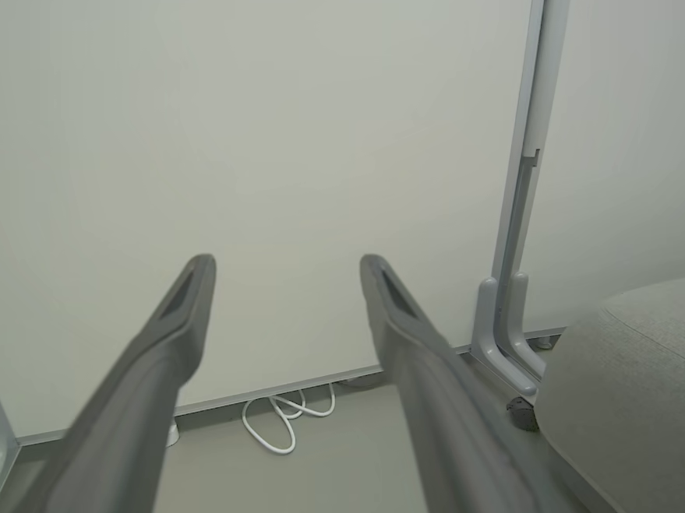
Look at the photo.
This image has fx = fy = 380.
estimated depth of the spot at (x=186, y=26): 47.2 cm
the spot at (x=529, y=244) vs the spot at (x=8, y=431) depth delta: 26.4 cm
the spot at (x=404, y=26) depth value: 57.8 cm
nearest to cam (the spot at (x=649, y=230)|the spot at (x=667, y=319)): The spot at (x=667, y=319)
